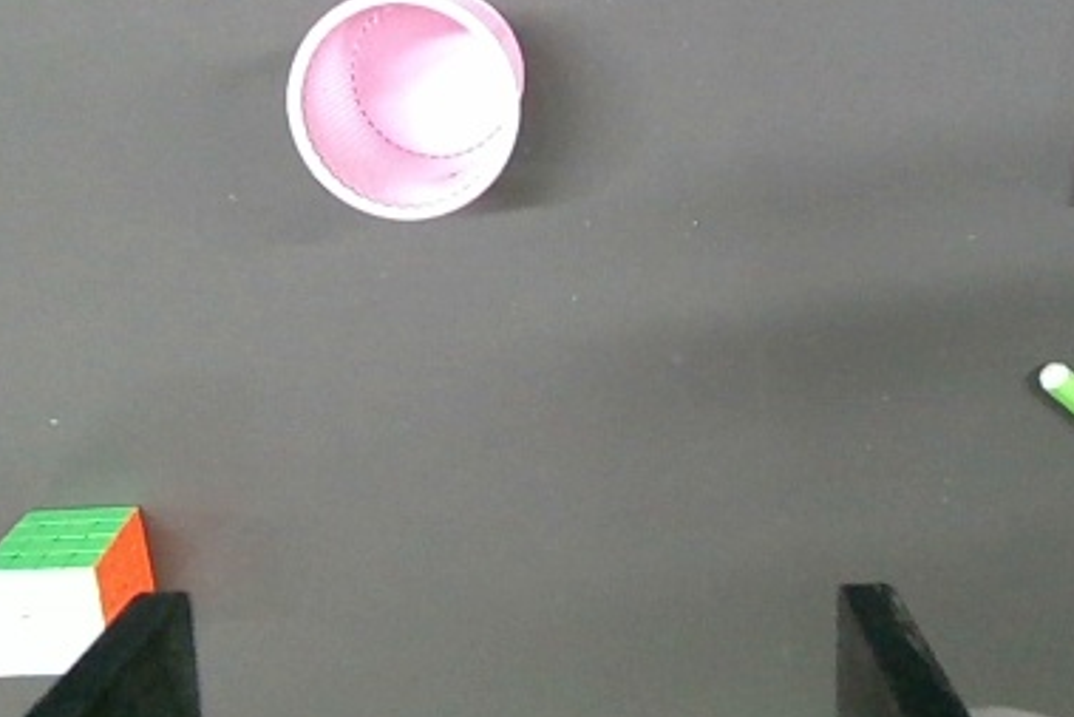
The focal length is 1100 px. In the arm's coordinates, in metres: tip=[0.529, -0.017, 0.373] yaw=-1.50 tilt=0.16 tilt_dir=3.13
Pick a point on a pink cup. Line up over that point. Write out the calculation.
Pink cup: at (403, 106)
Where the gripper would land: (577, 180)
Gap right in the image ~ -0.081 m
Gap up in the image ~ 0.039 m
Image right, in the arm's axes = (cos(yaw), sin(yaw)) = (cos(-1.50), sin(-1.50)) = (0.071, -0.997)
Image up, in the arm's axes = (-sin(yaw), cos(yaw)) = (0.997, 0.071)
Move = gap right * image right + gap up * image up = -0.081 * (0.071, -0.997) + 0.039 * (0.997, 0.071) = (0.033, 0.084) m
New position = tip + move = (0.529, -0.017) + (0.033, 0.084) = (0.562, 0.067) m
Distance to move = sqrt(0.033**2 + 0.084**2) = 0.090 m
Already lined up (within 0.02 m)? 0.090 >= 0.02, so no
